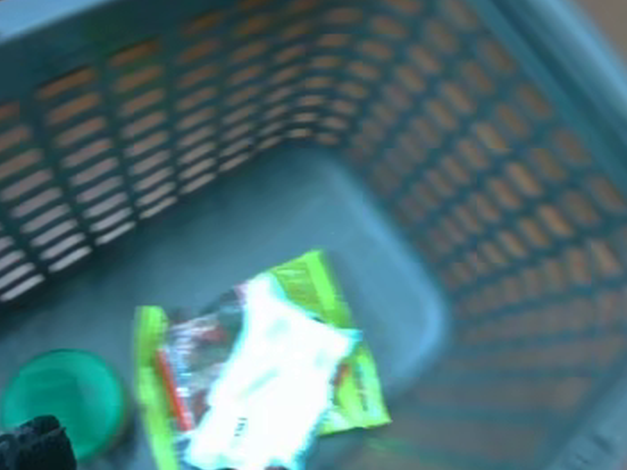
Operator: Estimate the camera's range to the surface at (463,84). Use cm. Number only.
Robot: 37.3
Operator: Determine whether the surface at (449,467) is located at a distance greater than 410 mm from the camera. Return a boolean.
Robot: False
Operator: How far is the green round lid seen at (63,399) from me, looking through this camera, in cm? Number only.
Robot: 34.2
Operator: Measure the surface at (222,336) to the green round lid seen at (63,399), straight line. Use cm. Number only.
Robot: 11.2
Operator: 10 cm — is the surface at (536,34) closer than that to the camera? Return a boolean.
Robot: False
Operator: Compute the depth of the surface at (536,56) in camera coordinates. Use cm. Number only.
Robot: 32.3
